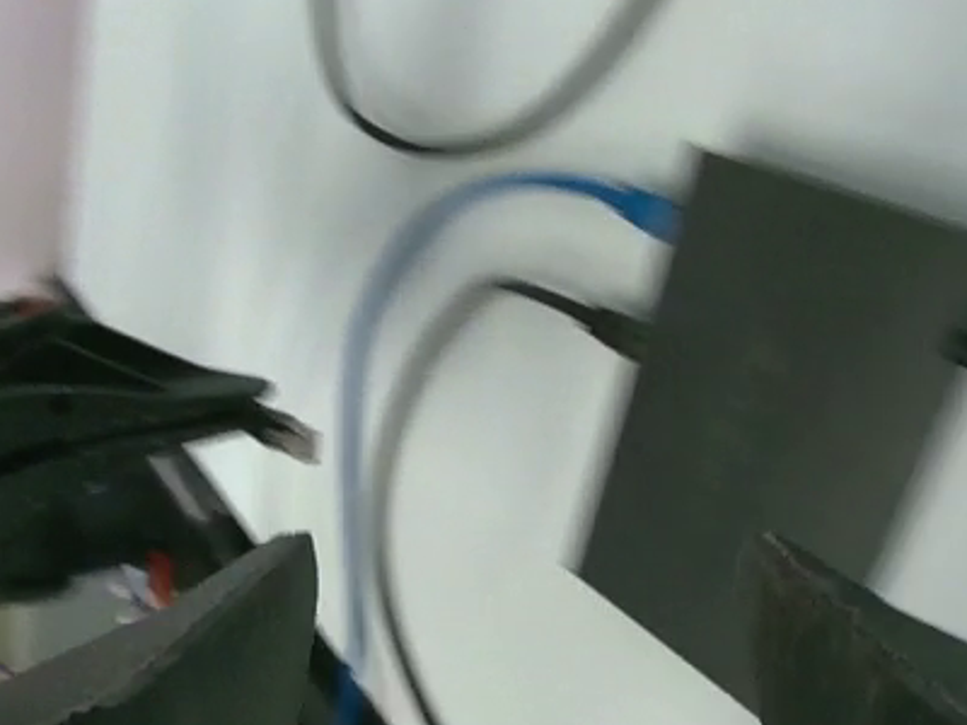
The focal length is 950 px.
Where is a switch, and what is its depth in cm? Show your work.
Position in the image: (784, 416)
Edge pixels: (699, 669), (856, 197)
Apparent size = sqrt((856 - 699)^2 + (669 - 197)^2) = 497 px
Physical size: about 15.8 cm
Distance from the camera = focal length * physical size / apparent size = 950 * 15.8 / 497 = 30.2 cm
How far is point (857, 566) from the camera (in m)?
0.274
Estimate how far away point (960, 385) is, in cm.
25.6
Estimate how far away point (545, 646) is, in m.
0.403
